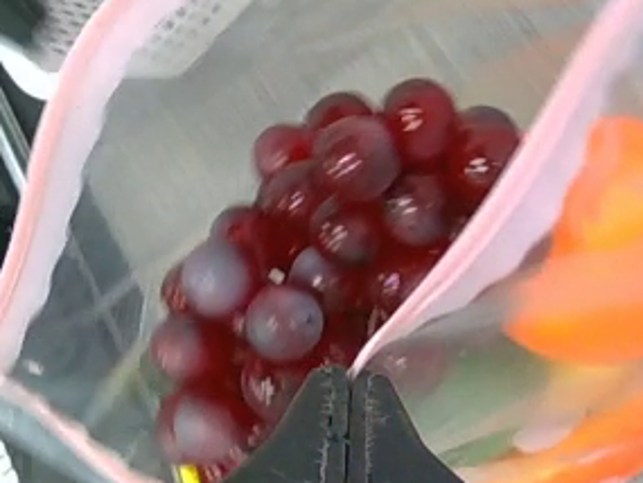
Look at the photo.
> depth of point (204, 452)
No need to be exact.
Roughly 21 centimeters.
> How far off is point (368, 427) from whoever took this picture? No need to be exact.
Roughly 11 centimeters.
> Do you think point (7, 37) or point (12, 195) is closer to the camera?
Point (7, 37).
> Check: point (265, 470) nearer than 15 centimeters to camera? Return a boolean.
True
